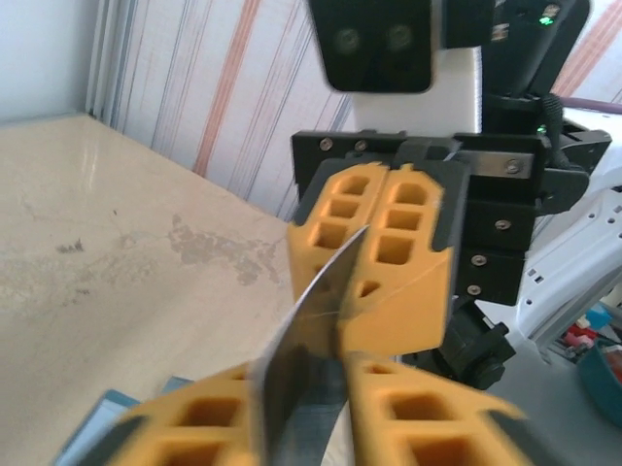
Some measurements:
Could you work out the distance between the credit card at pixel (309,335) and the surface at (242,143)? Give it in inches. Use a full sentence.
The Euclidean distance from the credit card at pixel (309,335) to the surface at (242,143) measures 28.2 inches.
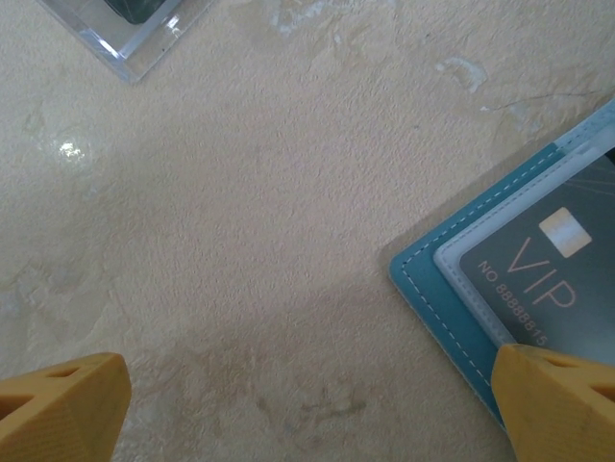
Could you work out the distance between the surface at (503,34) and the surface at (32,38)? Give it in inches. Use a full sentence.
The Euclidean distance from the surface at (503,34) to the surface at (32,38) measures 6.4 inches.
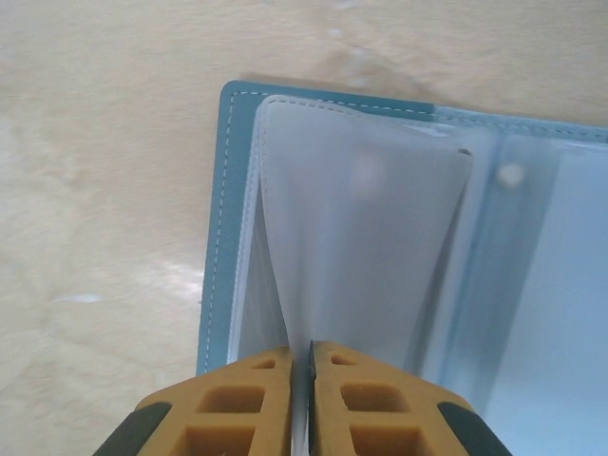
Could you work out the distance between the surface at (19,208) and the card holder at pixel (214,218)? Give it in inches. Use a full sentence.
The Euclidean distance from the surface at (19,208) to the card holder at pixel (214,218) measures 2.8 inches.
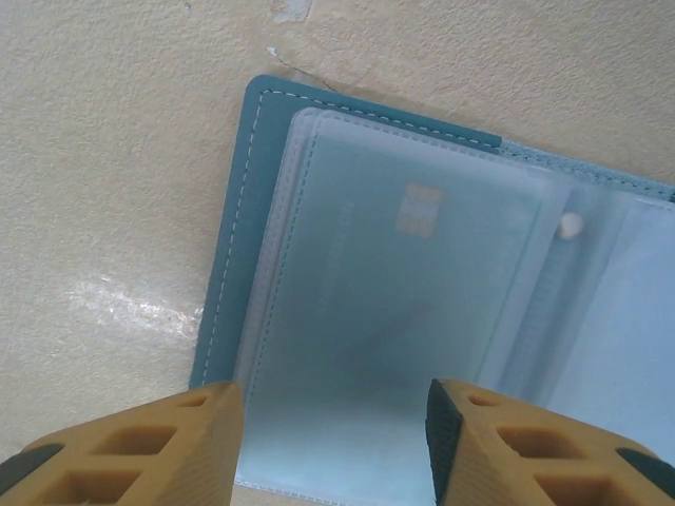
Could you work out the distance between the surface at (61,323) and the pale card at pixel (410,285)? Give it in inches. Use a full sentence.
The Euclidean distance from the surface at (61,323) to the pale card at pixel (410,285) measures 3.6 inches.
